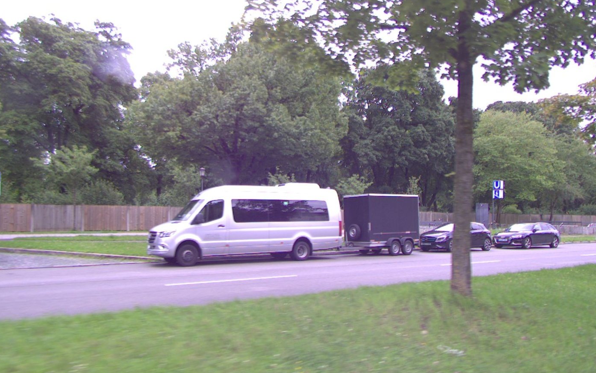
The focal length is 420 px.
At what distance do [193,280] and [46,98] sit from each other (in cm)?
2790

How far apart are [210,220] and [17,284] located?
620cm

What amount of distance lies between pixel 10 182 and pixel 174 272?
28350 mm

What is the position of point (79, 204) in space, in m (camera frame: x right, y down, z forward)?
(-15.36, 1.21, 28.89)

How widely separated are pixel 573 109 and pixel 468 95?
21.3 ft

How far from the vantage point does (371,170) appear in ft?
195

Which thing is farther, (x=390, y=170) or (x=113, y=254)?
(x=390, y=170)

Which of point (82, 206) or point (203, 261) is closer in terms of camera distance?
point (203, 261)

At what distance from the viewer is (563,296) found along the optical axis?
6477mm

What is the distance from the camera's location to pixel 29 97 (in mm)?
32197

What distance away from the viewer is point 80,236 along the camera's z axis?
18596mm

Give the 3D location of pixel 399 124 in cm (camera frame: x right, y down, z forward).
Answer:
(1144, -670, 4891)

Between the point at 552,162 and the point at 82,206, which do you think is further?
the point at 552,162

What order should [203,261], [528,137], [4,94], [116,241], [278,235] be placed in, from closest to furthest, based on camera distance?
[203,261]
[278,235]
[116,241]
[4,94]
[528,137]

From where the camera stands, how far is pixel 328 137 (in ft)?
74.6

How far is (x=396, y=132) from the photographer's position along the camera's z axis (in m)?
48.2

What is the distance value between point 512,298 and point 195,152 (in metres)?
18.7

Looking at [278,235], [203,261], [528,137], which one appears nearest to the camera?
[203,261]

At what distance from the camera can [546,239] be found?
82.9 ft

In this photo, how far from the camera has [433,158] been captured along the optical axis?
164 ft

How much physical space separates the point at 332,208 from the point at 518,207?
59785mm

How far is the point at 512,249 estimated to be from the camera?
753 inches

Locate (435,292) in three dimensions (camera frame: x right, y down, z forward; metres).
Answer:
(1.84, 1.36, 5.70)
